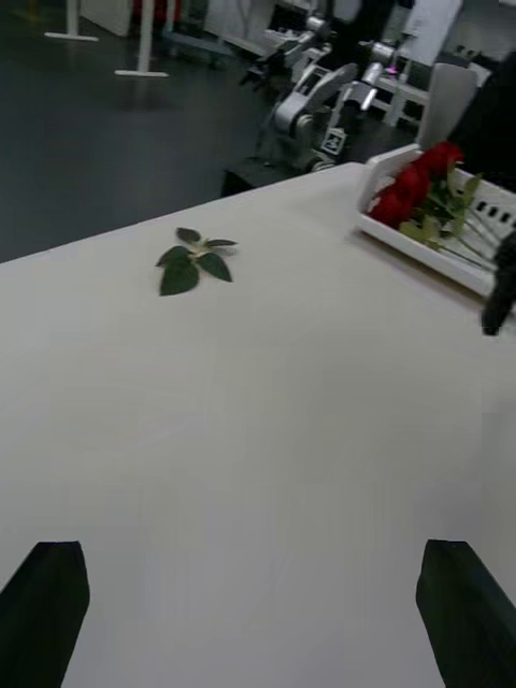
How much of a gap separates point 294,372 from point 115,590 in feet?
0.852

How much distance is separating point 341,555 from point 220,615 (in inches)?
3.96

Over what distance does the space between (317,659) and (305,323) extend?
1.123 ft

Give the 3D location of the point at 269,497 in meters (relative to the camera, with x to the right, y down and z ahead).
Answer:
(0.011, 0.122, 0.336)

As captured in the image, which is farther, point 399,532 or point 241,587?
point 399,532

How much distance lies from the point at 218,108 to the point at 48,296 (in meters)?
4.205

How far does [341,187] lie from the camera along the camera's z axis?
91.4cm

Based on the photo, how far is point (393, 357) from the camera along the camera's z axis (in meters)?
0.516

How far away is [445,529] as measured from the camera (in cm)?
35.5

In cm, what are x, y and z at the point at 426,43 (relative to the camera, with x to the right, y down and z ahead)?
(102.1, -180.4, 249.6)

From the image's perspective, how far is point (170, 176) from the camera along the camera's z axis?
8.660ft

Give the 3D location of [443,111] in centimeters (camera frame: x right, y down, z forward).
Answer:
(60.4, -75.2, 134.4)

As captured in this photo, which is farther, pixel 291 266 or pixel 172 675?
pixel 291 266

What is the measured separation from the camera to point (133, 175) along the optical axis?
252.6 centimetres

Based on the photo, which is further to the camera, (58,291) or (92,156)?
(92,156)

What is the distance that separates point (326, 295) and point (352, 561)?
13.88 inches

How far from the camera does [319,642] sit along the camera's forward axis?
0.886 ft

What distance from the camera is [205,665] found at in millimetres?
246

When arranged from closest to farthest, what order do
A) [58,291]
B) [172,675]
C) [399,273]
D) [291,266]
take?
[172,675] < [58,291] < [291,266] < [399,273]

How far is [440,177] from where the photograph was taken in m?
0.799

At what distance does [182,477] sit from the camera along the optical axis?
1.081 feet

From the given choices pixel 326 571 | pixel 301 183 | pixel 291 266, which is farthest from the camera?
pixel 301 183

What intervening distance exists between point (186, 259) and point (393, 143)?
4770mm
